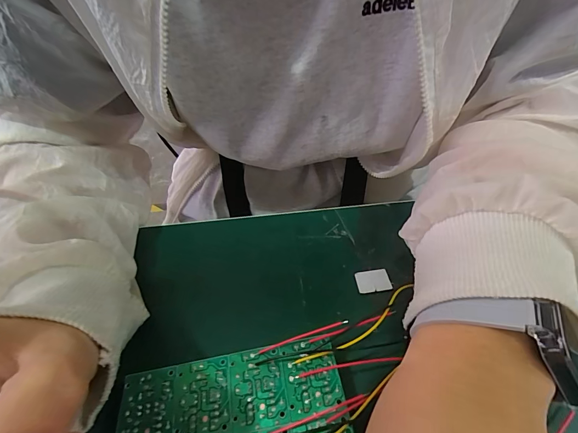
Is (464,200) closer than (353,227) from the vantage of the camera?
Yes

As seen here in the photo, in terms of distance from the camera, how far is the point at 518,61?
0.638 feet

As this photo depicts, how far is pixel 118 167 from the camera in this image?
26.6 cm

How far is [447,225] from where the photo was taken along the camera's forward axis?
17.1 cm

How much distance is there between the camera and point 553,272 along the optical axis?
138mm

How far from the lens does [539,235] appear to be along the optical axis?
15.2cm

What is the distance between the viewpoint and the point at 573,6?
173 millimetres

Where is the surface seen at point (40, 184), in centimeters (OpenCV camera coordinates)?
(-16.2, -2.1, 21.1)

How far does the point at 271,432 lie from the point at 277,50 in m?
0.235

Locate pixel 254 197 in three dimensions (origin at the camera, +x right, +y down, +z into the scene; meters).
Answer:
(-0.038, -0.021, 0.351)

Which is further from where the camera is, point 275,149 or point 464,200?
point 275,149

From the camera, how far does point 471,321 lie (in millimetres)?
129

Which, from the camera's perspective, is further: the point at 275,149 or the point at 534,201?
the point at 275,149

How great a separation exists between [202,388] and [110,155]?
19.8cm

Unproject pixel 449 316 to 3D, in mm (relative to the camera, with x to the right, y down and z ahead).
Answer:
(67, 42, 136)

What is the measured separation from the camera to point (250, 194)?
0.352 m

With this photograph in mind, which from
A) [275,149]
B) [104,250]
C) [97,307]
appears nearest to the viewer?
[97,307]

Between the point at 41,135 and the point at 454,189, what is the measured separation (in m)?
0.281

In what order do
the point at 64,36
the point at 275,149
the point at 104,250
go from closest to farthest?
the point at 104,250 < the point at 64,36 < the point at 275,149

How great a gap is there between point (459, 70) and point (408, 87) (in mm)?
42

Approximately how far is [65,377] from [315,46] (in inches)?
8.51

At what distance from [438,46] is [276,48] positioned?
110 mm

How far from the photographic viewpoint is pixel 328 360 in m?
0.156
